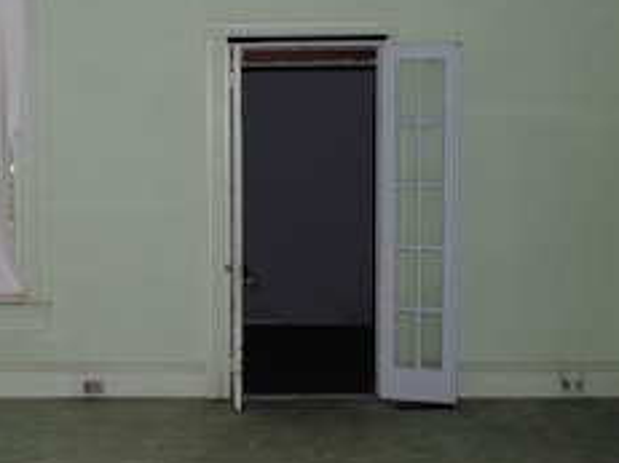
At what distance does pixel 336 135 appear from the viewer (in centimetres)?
1083

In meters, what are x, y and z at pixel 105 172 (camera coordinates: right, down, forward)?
(-1.21, -0.35, 7.42)

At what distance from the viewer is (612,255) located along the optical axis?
308 inches

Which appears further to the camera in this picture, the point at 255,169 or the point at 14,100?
the point at 255,169

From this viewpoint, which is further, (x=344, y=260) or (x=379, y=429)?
(x=344, y=260)

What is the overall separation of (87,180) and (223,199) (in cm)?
82

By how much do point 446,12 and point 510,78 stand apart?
0.55 m

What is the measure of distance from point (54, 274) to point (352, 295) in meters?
3.91

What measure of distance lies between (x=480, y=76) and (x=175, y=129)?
182cm

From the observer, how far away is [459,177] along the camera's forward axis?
7.55 metres

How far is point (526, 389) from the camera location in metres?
7.78

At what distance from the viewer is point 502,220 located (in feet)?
25.4

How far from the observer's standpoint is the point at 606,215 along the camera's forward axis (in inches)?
308

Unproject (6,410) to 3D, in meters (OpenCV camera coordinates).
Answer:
(-1.73, 1.04, 7.06)

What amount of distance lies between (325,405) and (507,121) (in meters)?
1.99

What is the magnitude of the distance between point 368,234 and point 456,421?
3.90 meters

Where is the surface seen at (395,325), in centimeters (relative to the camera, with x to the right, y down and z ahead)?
(49, 55, 752)

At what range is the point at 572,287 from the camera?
781cm

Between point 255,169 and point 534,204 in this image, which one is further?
point 255,169

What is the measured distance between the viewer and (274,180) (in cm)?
1074

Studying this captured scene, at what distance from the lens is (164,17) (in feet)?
24.3
